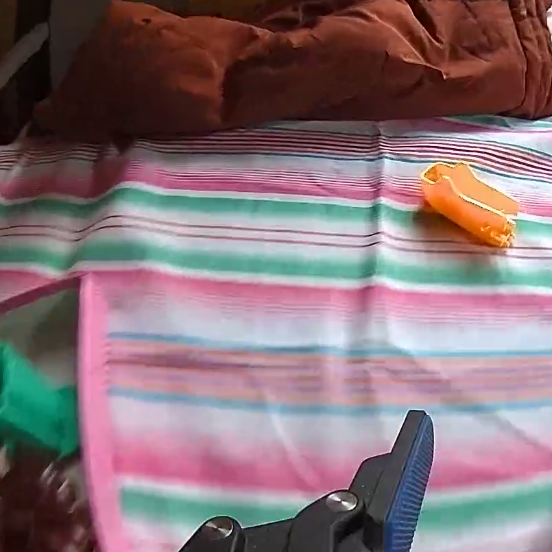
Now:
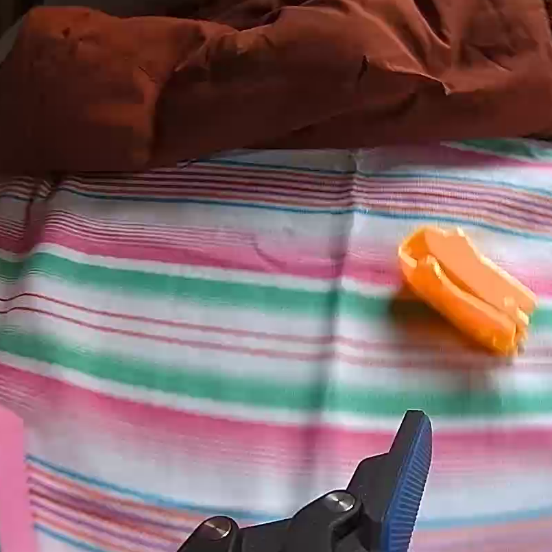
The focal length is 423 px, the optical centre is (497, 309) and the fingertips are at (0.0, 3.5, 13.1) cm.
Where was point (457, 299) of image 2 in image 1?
[465, 205]
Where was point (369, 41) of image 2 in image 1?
[387, 41]
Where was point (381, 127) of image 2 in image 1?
[396, 105]
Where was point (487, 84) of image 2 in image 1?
[472, 71]
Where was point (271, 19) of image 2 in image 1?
[308, 25]
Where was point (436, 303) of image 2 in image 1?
[449, 213]
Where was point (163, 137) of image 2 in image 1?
[232, 105]
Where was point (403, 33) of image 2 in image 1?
[409, 36]
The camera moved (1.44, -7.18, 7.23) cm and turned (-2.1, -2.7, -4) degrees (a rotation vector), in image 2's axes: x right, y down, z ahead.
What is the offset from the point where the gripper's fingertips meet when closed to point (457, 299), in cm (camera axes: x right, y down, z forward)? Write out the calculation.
Same point in image 1: (465, 205)
Lens distortion: small
Without the rotation = (465, 205) rotated by (2.1, 2.7, 4) degrees = (493, 187)
Shift in y = 187 - 299 = -112 px
Pixels from centre = 187 - 309 = -122 px
Depth = (focal length * move down - pixels from centre * move ahead) / shift = (423 * (-7.18) - (-122) * 7.23) / (-112) = (-3037.14 - (-882.06)) / (-112) = -2155.08 / (-112) = 19.2 cm
Right of the camera = (x - centre x) * depth / focal length = (457 - 497) * 19.2 / 423 = -1.8 cm
Down from the camera = (y - centre y) * depth / focal length = (299 - 309) * 19.2 / 423 = -0.5 cm
Offset = (right, down, depth) - fingertips = (-1.8, -0.5, 19.2) - (0.0, 3.5, 13.1) = (-1.8, -4.0, 6.1) cm
Would the fingertips close on that exact spot? no
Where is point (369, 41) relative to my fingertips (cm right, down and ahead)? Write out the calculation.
Same point in image 1: (387, 41)
Lens distortion: noticeable, but triangulation still works here
Without the rotation = (387, 41) rotated by (2.1, 2.7, 4) degrees = (425, 15)
Shift in x = 425 - 369 = 56 px
Pixels from centre = 425 - 497 = -72 px
Depth = (focal length * move right - pixels from centre * move ahead) / shift = (423 * 1.44 - (-72) * 7.23) / 56 = (609.12 - (-520.56)) / 56 = 1129.68 / 56 = 20.2 cm
Right of the camera: about -7.4 cm
Down from the camera: about -15.6 cm
Offset = (right, down, depth) - fingertips = (-7.4, -15.6, 20.2) - (0.0, 3.5, 13.1) = (-7.4, -19.1, 7.1) cm
Would the fingertips close on that exact spot? no
